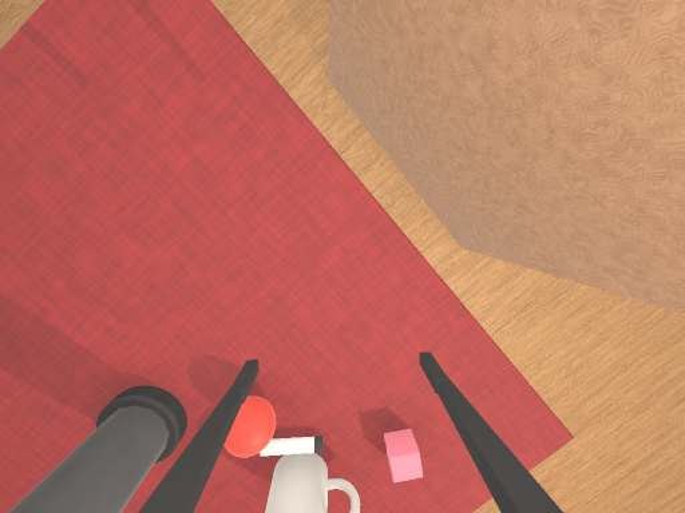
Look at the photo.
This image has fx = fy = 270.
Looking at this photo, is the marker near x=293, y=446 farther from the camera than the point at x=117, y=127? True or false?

True

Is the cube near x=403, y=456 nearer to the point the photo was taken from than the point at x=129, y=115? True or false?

False

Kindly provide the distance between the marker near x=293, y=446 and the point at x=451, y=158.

60.8 centimetres

